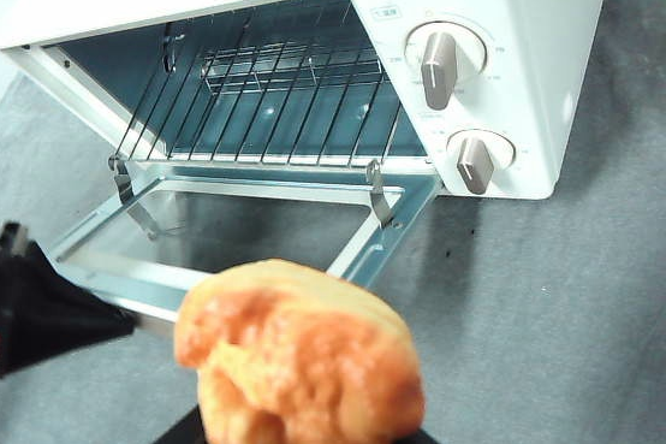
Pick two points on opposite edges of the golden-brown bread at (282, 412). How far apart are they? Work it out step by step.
Real span ≈ 3.7 cm
Edges: (201, 412), (423, 412)
Span in the image = 423 - 201 = 222 px
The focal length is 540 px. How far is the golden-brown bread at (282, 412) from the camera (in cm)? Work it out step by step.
Depth = focal length · real span / span in the image = 540 · 3.7 / 222 = 9.0 cm
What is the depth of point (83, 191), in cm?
63.1
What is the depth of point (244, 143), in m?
0.482
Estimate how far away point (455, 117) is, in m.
0.283
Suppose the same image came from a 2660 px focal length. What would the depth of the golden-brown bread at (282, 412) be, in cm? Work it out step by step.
Depth = focal length · real span / span in the image = 2660 · 3.7 / 222 = 44.3 cm
